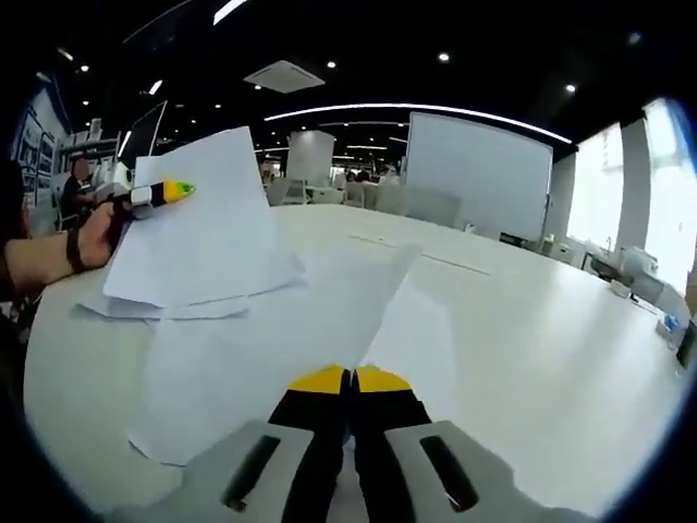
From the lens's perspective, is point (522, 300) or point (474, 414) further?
point (522, 300)

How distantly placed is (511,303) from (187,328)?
371 mm

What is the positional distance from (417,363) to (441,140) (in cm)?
127.9

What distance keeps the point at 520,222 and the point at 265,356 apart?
139.7 cm

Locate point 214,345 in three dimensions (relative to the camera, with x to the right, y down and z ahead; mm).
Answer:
(-95, 57, 134)

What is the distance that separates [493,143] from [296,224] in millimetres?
1171

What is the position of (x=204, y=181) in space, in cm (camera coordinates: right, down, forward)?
(-21.1, -12.2, 27.0)

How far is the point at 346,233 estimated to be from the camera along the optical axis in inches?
21.03

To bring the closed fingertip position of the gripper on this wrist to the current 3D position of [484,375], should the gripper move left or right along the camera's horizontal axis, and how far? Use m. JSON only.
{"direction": "right", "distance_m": 0.087}

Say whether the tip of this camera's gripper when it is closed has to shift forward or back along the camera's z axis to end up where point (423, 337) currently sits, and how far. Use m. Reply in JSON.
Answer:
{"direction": "forward", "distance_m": 0.052}

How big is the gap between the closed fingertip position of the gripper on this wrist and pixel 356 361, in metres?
0.020

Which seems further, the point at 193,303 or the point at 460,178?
the point at 460,178

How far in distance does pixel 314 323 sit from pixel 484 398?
0.467 ft

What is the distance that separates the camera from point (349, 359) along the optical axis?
0.146 meters

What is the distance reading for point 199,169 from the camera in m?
0.273

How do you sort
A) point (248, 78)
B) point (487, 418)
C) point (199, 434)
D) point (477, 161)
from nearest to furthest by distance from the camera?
point (199, 434)
point (487, 418)
point (477, 161)
point (248, 78)

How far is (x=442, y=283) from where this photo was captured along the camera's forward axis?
0.301m

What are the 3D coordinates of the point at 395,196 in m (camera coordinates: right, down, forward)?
(0.247, -0.359, 1.155)

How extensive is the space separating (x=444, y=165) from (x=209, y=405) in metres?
1.334

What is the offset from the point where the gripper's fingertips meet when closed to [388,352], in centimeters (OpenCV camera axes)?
(1.7, 0.9, 3.0)

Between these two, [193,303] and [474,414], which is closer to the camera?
[474,414]

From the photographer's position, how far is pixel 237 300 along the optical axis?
203mm

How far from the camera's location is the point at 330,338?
0.167m

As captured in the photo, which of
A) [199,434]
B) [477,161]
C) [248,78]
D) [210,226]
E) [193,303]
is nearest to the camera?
[199,434]

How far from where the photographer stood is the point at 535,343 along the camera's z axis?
166mm

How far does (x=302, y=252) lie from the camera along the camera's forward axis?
0.360 metres

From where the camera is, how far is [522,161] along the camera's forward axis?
921mm
